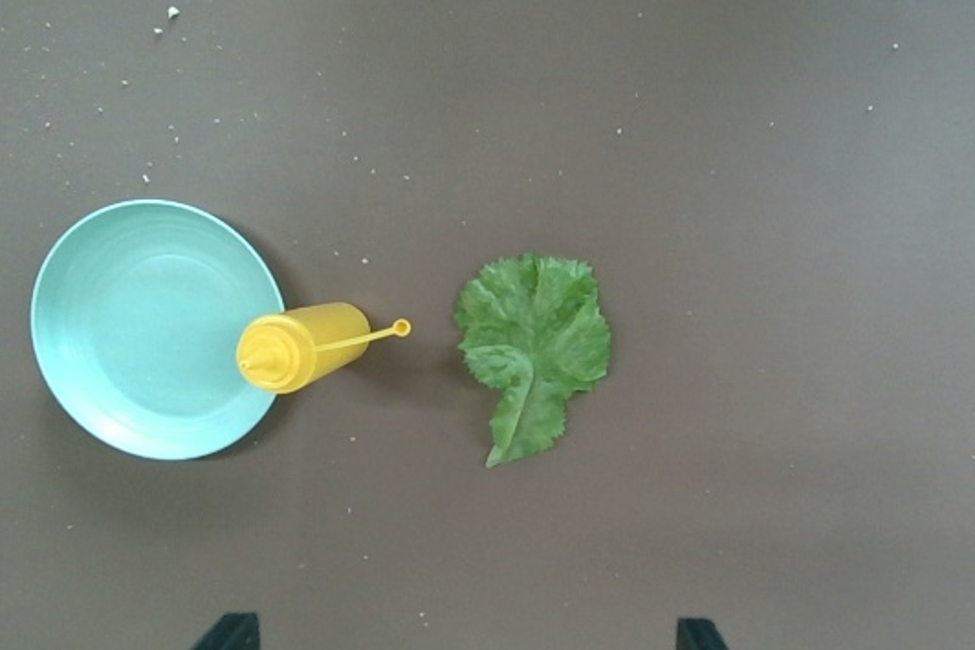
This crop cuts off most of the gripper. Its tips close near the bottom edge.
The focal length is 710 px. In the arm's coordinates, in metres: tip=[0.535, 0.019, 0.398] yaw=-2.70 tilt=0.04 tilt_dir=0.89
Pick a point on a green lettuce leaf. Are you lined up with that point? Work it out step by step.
Green lettuce leaf: at (536, 345)
Where the gripper would land: (518, 389)
Error right in the image ≈ 0.013 m
Error up in the image ≈ 0.032 m
Image right, in the arm's axes = (cos(yaw), sin(yaw)) = (cos(-2.70), sin(-2.70)) = (-0.904, -0.427)
Image up, in the arm's axes = (-sin(yaw), cos(yaw)) = (0.427, -0.904)
Move = error right × image right + error up × image up = 0.013 × (-0.904, -0.427) + 0.032 × (0.427, -0.904) = (0.002, -0.034) m
Goal = tip + move = (0.535, 0.019) + (0.002, -0.034) = (0.537, -0.015) m
Distance to move = √(0.002² + (-0.034)²) = 0.034 m
Lined up (within 0.02 m)? 0.034 ≥ 0.02, so no
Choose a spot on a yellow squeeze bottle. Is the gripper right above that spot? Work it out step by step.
Yellow squeeze bottle: at (286, 350)
Where the gripper would land: (518, 389)
Error right in the image ≈ -0.129 m
Error up in the image ≈ 0.043 m
Image right, in the arm's axes = (cos(yaw), sin(yaw)) = (cos(-2.70), sin(-2.70)) = (-0.904, -0.427)
Image up, in the arm's axes = (-sin(yaw), cos(yaw)) = (0.427, -0.904)
Move = error right × image right + error up × image up = -0.129 × (-0.904, -0.427) + 0.043 × (0.427, -0.904) = (0.135, 0.016) m
Goal = tip + move = (0.535, 0.019) + (0.135, 0.016) = (0.670, 0.035) m
Distance to move = √(0.135² + 0.016²) = 0.136 m
Lined up (within 0.02 m)? 0.136 ≥ 0.02, so no
